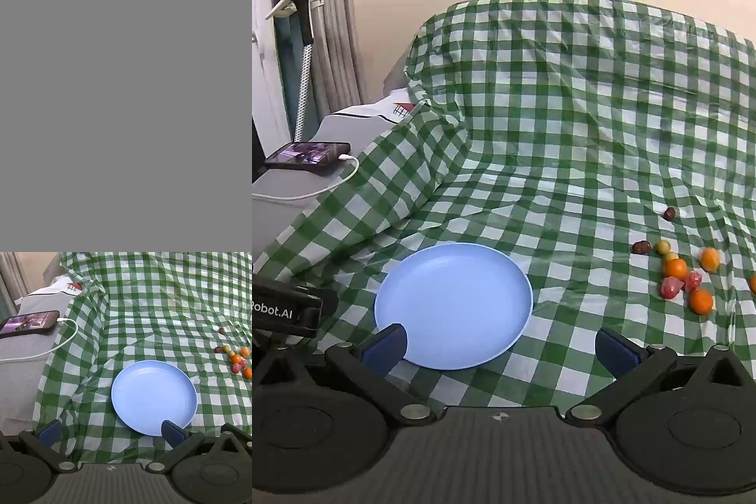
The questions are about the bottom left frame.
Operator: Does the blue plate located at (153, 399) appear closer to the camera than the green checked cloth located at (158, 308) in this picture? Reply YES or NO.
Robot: YES
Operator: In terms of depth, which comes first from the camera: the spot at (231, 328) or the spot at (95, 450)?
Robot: spot at (95, 450)
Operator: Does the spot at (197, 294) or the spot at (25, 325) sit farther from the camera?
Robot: spot at (197, 294)
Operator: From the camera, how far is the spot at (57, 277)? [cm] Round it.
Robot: 47
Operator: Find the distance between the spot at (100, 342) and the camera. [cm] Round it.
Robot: 45
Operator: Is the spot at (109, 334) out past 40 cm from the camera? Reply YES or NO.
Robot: YES
